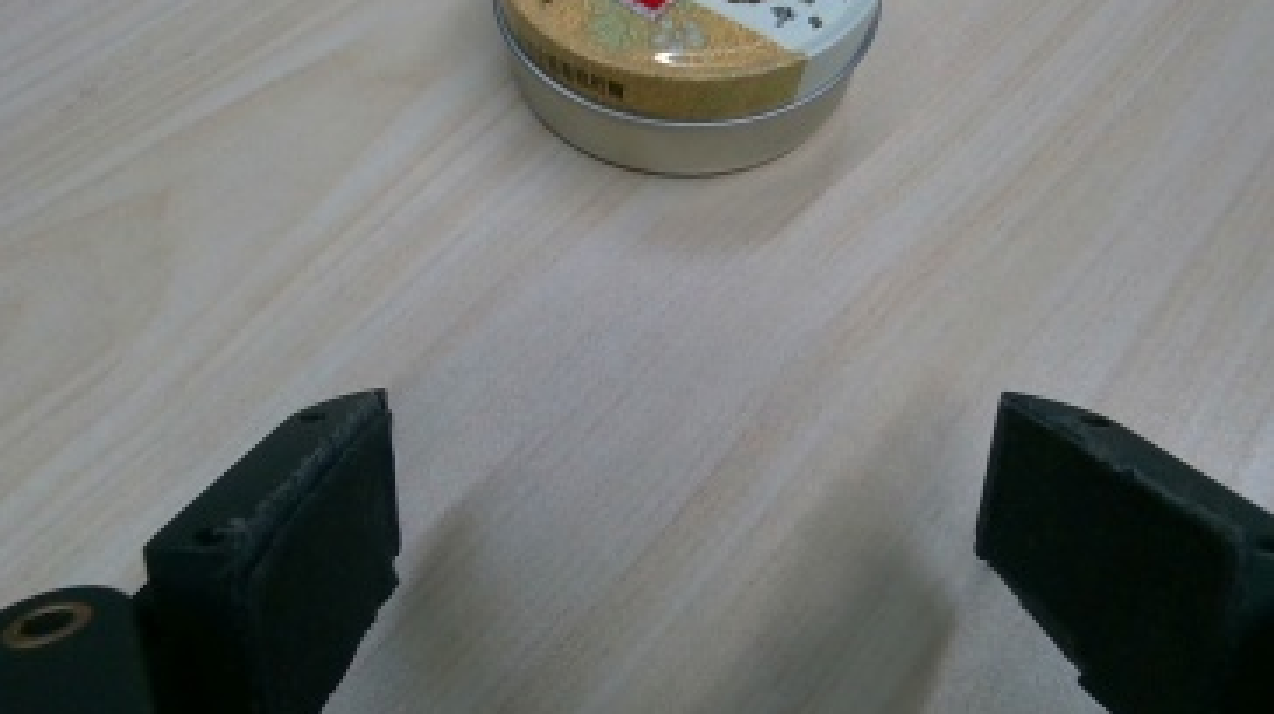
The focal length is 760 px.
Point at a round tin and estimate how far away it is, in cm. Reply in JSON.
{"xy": [680, 61], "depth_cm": 12.1}
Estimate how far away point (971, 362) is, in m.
0.124
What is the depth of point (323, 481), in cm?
7.5
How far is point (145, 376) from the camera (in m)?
0.124
